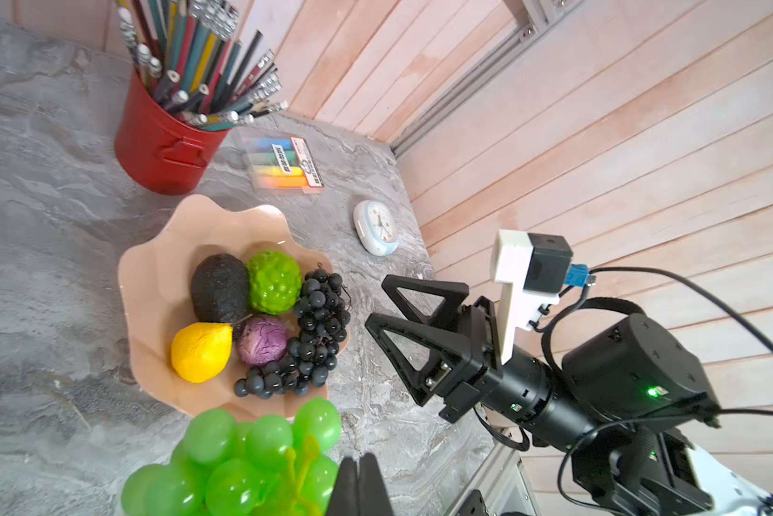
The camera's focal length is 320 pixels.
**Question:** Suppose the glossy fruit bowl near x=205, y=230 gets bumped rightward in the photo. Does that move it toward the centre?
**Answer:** Yes.

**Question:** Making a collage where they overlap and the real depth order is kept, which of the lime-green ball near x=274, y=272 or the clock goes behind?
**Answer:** The clock.

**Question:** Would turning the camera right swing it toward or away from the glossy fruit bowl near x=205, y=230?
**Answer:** Away from.

